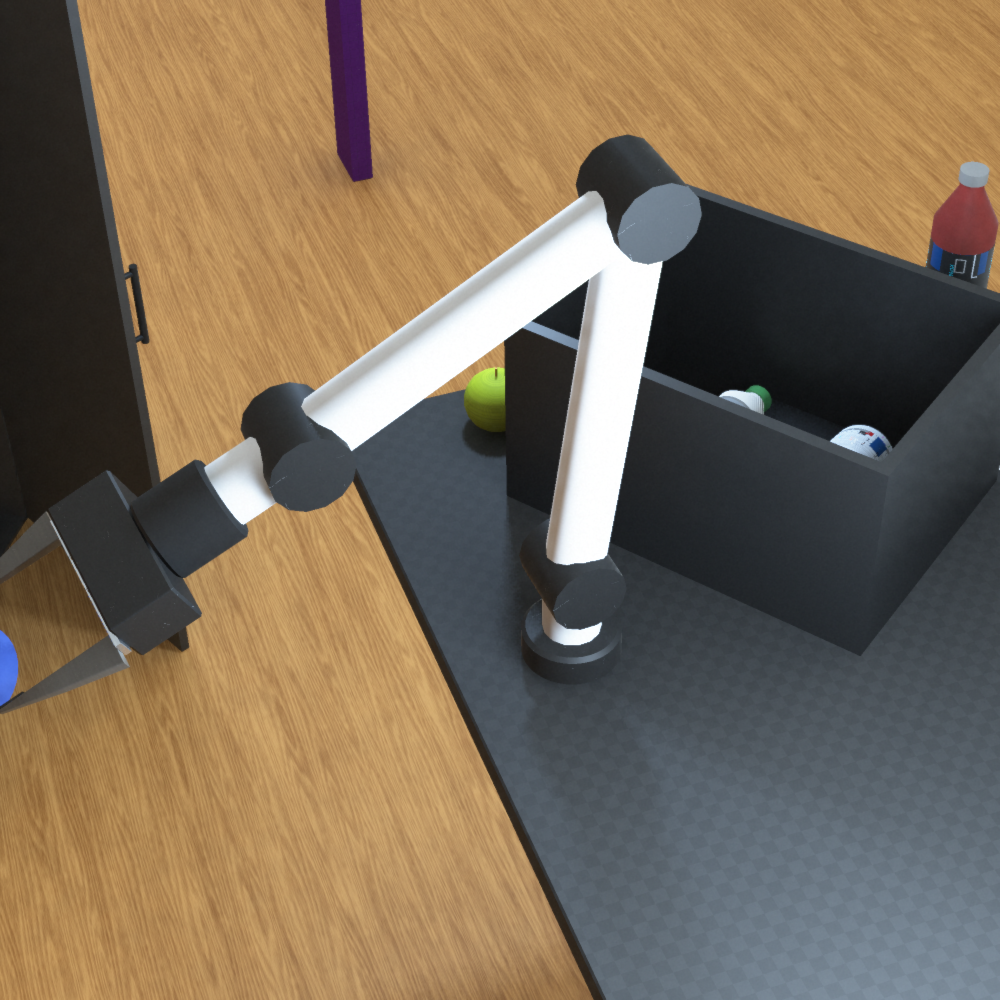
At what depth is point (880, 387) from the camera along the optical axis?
1968 mm

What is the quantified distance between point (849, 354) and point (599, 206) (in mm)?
578

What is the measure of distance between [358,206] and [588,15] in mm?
913

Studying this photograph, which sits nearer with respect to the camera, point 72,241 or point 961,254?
point 961,254

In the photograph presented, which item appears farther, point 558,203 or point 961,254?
point 558,203

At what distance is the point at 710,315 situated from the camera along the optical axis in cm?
205.1

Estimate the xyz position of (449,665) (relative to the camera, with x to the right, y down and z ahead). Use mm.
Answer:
(-47, 153, 1781)

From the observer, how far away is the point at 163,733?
9.035ft

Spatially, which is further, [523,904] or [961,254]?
[523,904]

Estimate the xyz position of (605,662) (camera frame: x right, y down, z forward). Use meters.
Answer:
(0.096, 0.148, 1.752)

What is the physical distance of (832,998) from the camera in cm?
150.6

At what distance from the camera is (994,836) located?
162.3 cm

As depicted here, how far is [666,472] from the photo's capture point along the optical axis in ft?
5.898

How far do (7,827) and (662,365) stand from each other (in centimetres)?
116.0

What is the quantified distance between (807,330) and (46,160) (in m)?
1.014

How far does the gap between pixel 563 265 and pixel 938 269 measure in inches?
29.13

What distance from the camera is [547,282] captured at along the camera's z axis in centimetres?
147.5

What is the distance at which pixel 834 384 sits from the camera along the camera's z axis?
2.002 metres

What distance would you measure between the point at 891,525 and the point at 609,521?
25.3cm

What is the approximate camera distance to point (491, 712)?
5.698 feet

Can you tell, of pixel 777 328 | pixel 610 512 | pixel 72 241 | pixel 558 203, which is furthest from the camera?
pixel 558 203

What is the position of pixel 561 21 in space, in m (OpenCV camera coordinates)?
(0.139, -1.078, 4.339)

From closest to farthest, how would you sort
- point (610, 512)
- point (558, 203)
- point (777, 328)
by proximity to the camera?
point (610, 512)
point (777, 328)
point (558, 203)
